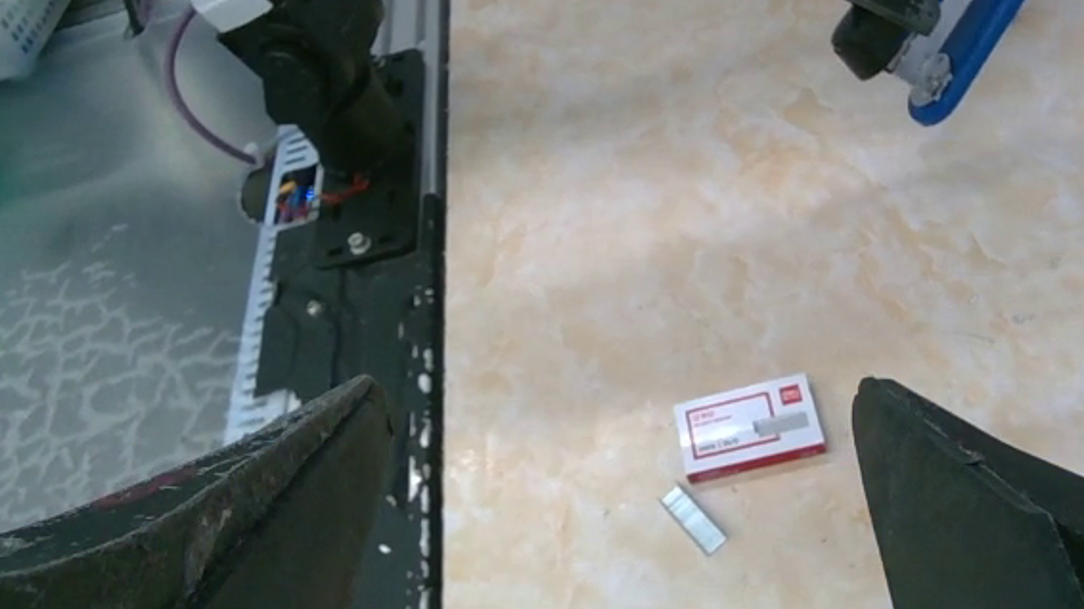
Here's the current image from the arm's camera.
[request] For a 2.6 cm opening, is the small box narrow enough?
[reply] no
